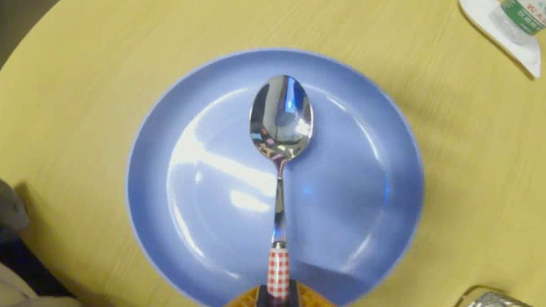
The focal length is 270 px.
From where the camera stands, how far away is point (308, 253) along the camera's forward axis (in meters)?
0.173

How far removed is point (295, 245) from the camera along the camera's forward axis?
0.175m

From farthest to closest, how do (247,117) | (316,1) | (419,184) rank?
(316,1) → (247,117) → (419,184)

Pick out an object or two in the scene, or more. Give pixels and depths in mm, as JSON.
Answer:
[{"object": "bench", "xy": [96, 44], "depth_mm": 239}]

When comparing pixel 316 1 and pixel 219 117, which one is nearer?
pixel 219 117

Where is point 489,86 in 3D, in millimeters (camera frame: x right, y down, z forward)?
(218, -89, 196)

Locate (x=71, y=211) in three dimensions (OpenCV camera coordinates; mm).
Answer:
(-205, 59, 206)

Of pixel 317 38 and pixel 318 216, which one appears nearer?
pixel 318 216

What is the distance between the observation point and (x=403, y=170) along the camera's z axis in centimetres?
17.1

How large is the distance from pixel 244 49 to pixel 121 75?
12.6 centimetres

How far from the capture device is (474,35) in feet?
0.680

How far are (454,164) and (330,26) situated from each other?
0.177 m

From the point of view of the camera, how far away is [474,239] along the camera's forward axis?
172mm

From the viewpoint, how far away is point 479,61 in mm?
202

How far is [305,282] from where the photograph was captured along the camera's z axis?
0.549 feet

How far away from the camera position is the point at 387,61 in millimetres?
206

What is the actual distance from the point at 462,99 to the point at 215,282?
0.275 m

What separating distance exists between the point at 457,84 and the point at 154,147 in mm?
268
